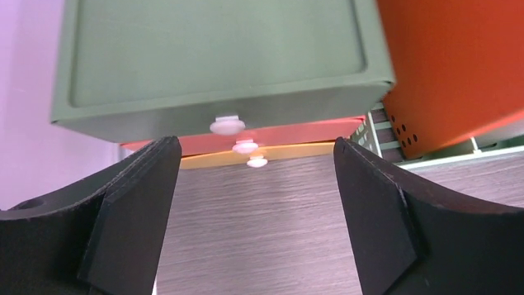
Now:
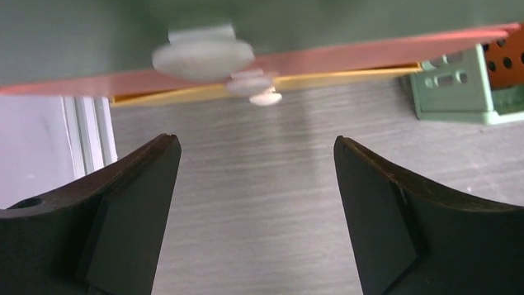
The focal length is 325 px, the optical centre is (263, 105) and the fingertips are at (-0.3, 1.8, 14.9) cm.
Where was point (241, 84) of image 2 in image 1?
[241, 146]
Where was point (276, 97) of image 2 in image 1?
[264, 161]
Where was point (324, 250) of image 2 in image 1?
[300, 279]
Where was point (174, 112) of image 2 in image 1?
[195, 175]
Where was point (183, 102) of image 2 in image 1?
[203, 167]
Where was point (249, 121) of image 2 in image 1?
[246, 181]
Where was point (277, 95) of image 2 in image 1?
[265, 160]
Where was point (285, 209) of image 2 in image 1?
[271, 246]
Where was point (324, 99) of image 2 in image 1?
[298, 166]
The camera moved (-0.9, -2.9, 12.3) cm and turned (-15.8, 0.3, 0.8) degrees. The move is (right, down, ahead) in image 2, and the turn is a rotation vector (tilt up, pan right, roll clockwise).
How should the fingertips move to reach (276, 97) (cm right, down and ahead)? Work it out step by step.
Match in image 1: (264, 161)
Lens distortion: small
Without the rotation = (264, 161) rotated by (15.8, -0.3, -0.8) degrees = (262, 71)
Shift in y = 71 − 97 = -26 px
Pixels from centre = 71 − 105 = -34 px
Depth = (focal length × move down − pixels from centre × move ahead) ÷ shift = (325 × (-2.9) − (-34) × 12.3) ÷ (-26) = (-942.5 − (-418.2)) ÷ (-26) = -524.3 ÷ (-26) = 20.2 cm
Right of the camera = (x − centre x) × depth ÷ focal length = (276 − 263) × 20.2 ÷ 325 = 0.8 cm
Down from the camera = (y − centre y) × depth ÷ focal length = (97 − 105) × 20.2 ÷ 325 = -0.5 cm
From the fingertips = (right, down, depth) − fingertips = (0.8, -0.5, 20.2) − (-0.3, 1.8, 14.9) = (1.1, -2.3, 5.3) cm
Between the fingers? no
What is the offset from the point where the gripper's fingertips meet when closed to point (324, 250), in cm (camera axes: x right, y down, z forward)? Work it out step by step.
Match in image 1: (300, 279)
Lens distortion: small
Without the rotation = (300, 279) rotated by (15.8, -0.3, -0.8) degrees = (296, 176)
Shift in y = 176 − 250 = -74 px
Pixels from centre = 176 − 105 = 71 px
Depth = (focal length × move down − pixels from centre × move ahead) ÷ shift = (325 × (-2.9) − 71 × 12.3) ÷ (-74) = (-942.5 − 873.3) ÷ (-74) = -1815.8 ÷ (-74) = 24.5 cm
Right of the camera = (x − centre x) × depth ÷ focal length = (324 − 263) × 24.5 ÷ 325 = 4.6 cm
Down from the camera = (y − centre y) × depth ÷ focal length = (250 − 105) × 24.5 ÷ 325 = 10.9 cm
From the fingertips = (right, down, depth) − fingertips = (4.6, 10.9, 24.5) − (-0.3, 1.8, 14.9) = (4.9, 9.1, 9.6) cm
Between the fingers? no
